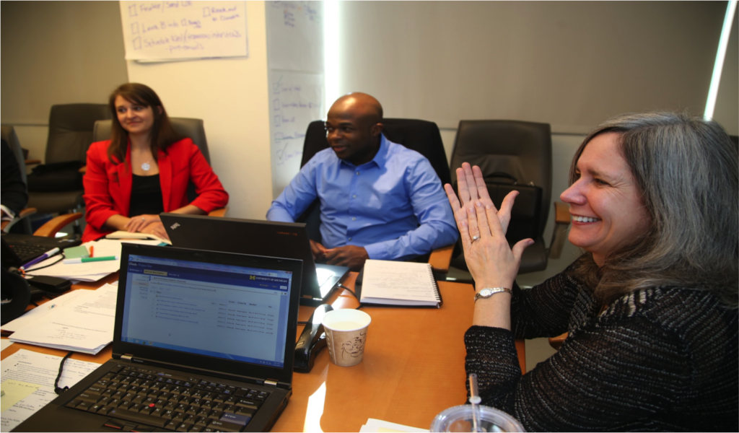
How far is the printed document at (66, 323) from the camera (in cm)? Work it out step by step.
Opposite edges: (2, 326), (113, 336)
True size across the view ≈ 25.6 cm
Apparent size = √((113 - 2)² + (336 - 326)²) = 111 px
Focal length ≈ 430 px
Depth = focal length · true size / apparent size = 430 · 25.6 / 111 = 99.2 cm
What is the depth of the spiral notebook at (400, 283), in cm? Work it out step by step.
Opposite edges: (360, 292), (441, 297)
True size across the view ≈ 22.5 cm
Apparent size = √((441 - 360)² + (297 - 292)²) = 81 px
Depth = focal length · true size / apparent size = 430 · 22.5 / 81 = 119.4 cm
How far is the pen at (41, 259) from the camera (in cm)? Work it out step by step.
Opposite edges: (19, 269), (59, 248)
True size across the view ≈ 14.2 cm
Apparent size = √((59 - 19)² + (269 - 248)²) = 45 px
Depth = focal length · true size / apparent size = 430 · 14.2 / 45 = 135.7 cm
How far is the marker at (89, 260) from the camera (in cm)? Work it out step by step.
Opposite edges: (63, 261), (116, 257)
True size across the view ≈ 16.9 cm
Apparent size = √((116 - 63)² + (261 - 257)²) = 53 px
Depth = focal length · true size / apparent size = 430 · 16.9 / 53 = 137.1 cm
